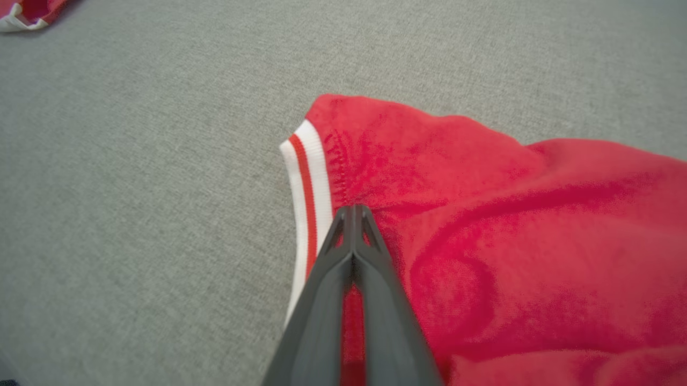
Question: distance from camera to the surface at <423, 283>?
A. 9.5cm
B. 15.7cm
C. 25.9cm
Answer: A.

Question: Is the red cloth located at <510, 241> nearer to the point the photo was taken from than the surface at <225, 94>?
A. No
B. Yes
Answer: B.

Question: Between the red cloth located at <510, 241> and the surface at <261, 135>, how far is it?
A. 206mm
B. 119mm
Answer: B.

